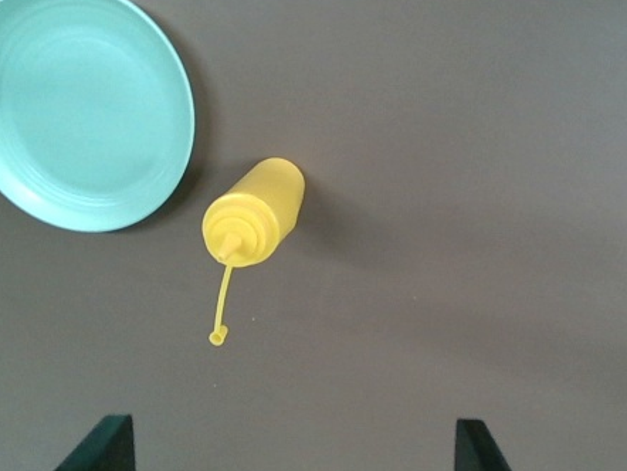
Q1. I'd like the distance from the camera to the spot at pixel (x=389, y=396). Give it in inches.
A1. 20 in.

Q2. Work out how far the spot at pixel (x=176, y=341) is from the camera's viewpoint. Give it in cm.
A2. 53 cm.

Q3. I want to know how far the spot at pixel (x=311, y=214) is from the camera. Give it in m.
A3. 0.47 m.

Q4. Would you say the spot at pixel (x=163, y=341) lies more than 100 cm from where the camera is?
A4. No.

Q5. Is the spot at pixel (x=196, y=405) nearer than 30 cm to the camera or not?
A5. No.

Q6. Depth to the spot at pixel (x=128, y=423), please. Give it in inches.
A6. 6 in.

